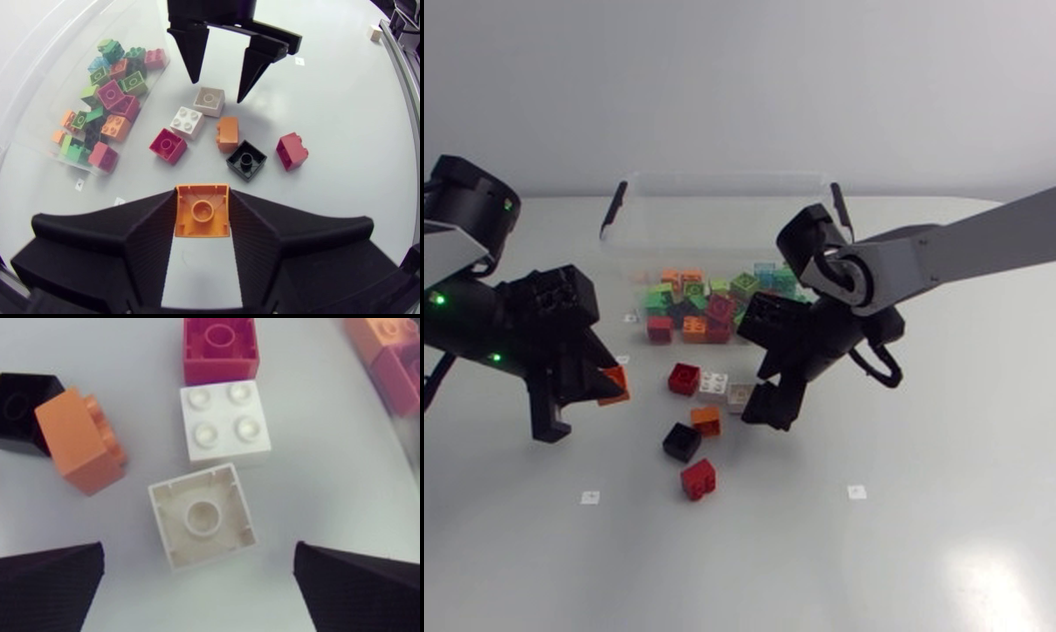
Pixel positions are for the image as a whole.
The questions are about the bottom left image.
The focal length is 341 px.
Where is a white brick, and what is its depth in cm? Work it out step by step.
Position in the image: (225, 418)
Edge pixels: (184, 425), (264, 414)
Size in the image = √((264 - 184)² + (425 - 414)²) = 81 px
Actual size ≈ 3.2 cm
Distance from the camera = focal length · actual size / size in the image = 341 · 3.2 / 81 = 13.5 cm
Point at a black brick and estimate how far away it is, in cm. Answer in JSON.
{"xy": [18, 410], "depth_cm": 13.2}
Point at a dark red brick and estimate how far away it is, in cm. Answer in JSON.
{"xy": [220, 344], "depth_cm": 15.0}
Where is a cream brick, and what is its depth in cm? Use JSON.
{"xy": [205, 516], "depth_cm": 11.9}
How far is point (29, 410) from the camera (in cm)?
13.0
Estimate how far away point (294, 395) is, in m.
0.156
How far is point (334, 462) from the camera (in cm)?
14.6
